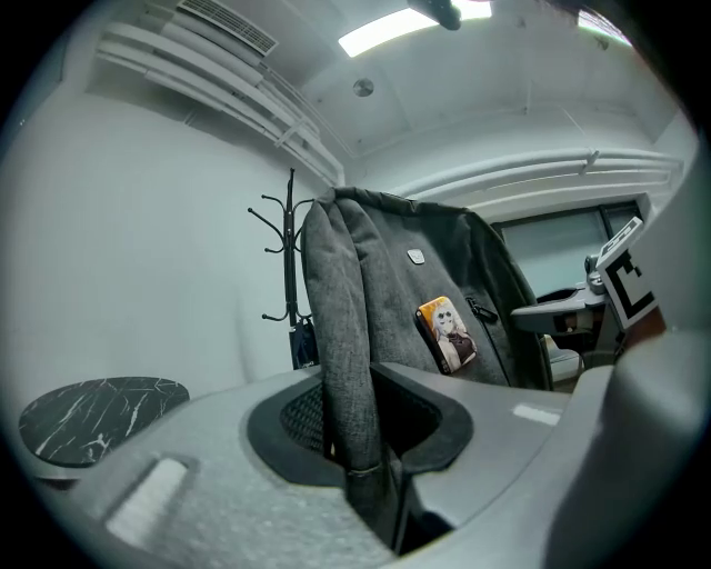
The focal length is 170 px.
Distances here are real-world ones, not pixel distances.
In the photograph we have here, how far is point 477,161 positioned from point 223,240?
2656 mm

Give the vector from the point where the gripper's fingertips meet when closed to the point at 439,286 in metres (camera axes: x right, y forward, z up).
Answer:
(0.081, 0.058, 0.049)

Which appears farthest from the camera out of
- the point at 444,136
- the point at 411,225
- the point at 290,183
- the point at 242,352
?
the point at 444,136

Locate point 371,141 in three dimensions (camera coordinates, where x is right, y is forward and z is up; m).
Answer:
(0.223, 2.016, 2.040)

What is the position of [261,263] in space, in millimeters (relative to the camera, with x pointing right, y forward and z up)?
(-839, 1372, 160)

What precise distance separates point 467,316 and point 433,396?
0.130m

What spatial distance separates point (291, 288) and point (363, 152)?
2.403m

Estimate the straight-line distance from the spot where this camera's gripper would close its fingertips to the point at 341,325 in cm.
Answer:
3.6

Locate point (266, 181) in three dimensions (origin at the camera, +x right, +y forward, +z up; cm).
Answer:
(-93.7, 147.3, 104.5)

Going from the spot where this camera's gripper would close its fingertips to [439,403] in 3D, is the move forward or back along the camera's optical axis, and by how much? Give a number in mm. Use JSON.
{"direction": "back", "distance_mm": 53}

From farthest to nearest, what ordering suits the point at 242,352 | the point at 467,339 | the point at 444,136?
the point at 444,136
the point at 242,352
the point at 467,339

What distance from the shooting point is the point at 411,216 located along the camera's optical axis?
8.79 inches

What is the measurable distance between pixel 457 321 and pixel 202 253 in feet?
4.743

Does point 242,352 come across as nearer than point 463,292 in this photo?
No

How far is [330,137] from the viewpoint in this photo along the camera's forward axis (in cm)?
169.4

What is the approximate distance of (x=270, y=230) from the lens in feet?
4.882

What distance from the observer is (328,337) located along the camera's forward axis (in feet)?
0.303

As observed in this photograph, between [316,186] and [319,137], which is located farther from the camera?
[316,186]

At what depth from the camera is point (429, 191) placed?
4.720 ft

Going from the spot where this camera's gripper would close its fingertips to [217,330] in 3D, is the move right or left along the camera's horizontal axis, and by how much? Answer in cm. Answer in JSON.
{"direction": "left", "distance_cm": 98.9}

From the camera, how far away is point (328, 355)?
88 mm

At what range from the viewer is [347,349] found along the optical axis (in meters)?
0.090

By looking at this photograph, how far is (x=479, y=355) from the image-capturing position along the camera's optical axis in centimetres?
13.9

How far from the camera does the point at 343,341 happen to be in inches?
3.61

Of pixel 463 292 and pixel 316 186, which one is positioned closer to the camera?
pixel 463 292

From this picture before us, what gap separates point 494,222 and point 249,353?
2916 millimetres

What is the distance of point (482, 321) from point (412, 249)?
11.7 cm
